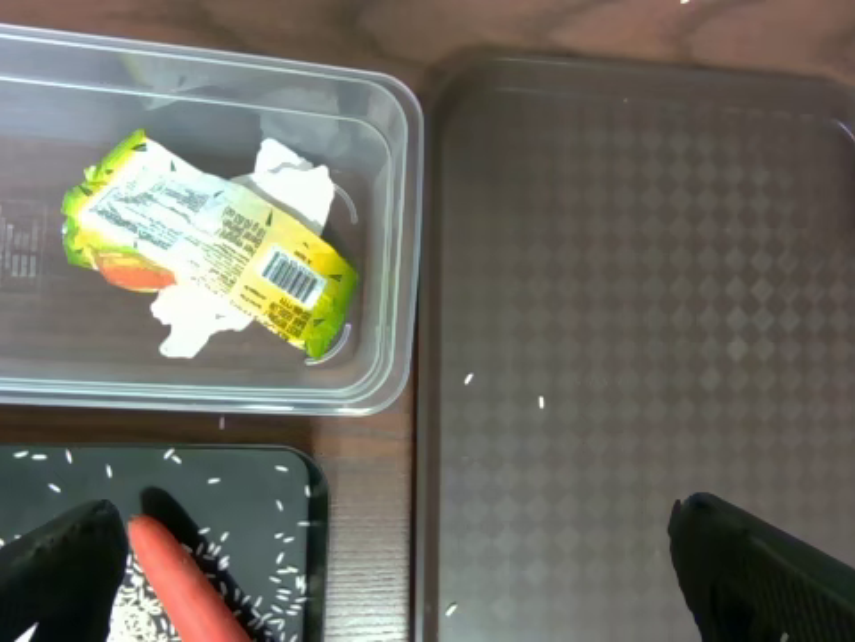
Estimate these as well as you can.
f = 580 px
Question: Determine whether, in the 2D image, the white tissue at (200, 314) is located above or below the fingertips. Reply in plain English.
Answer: The white tissue at (200, 314) appears above the fingertips in the 2D image.

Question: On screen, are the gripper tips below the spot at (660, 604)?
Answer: No.

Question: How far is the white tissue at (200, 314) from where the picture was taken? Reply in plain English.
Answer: 11 inches or so.

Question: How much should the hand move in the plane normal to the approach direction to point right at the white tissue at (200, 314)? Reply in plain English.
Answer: Move 4 inches to the left and 2 inches down.

